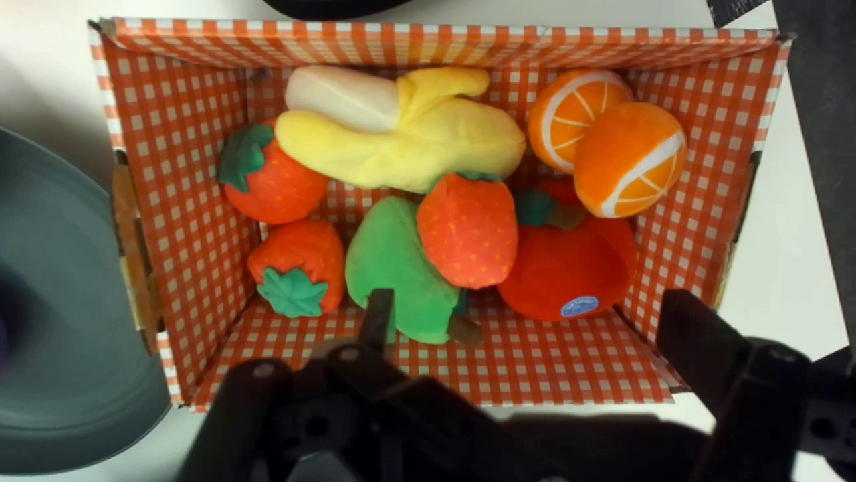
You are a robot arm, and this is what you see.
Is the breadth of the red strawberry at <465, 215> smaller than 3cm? nope
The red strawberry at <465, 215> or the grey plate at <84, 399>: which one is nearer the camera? The red strawberry is in front.
